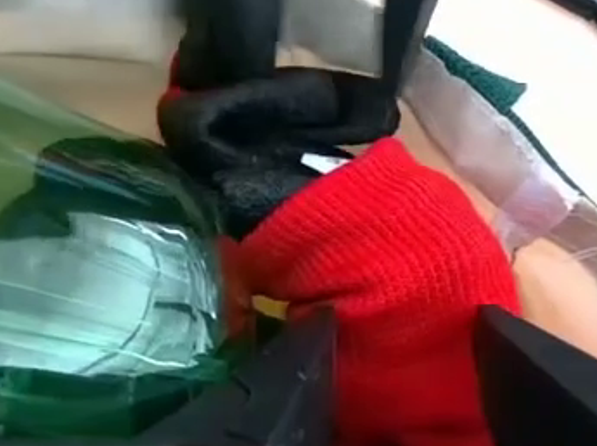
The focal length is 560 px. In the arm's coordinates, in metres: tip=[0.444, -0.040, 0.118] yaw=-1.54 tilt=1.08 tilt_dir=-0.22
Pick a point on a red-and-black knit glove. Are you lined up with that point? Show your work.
Red-and-black knit glove: pixel (390, 287)
Where the gripper would land if it went straight down: (403, 328)
Gap right in the picture ~ -0.007 m
Gap up in the picture ~ 0.004 m
Picture right, in the arm's axes = (cos(yaw), sin(yaw)) = (cos(-1.54), sin(-1.54)) = (0.031, -1.000)
Picture up, in the arm's axes = (-sin(yaw), cos(yaw)) = (1.000, 0.031)
Move = gap right * picture right + gap up * picture up = -0.007 * (0.031, -1.000) + 0.004 * (1.000, 0.031) = (0.004, 0.007) m
Goal = tip + move = (0.444, -0.040) + (0.004, 0.007) = (0.448, -0.033) m
Length of the move = sqrt(0.004**2 + 0.007**2) = 0.008 m
Lined up (within 0.02 m)? 0.008 < 0.02, so yes
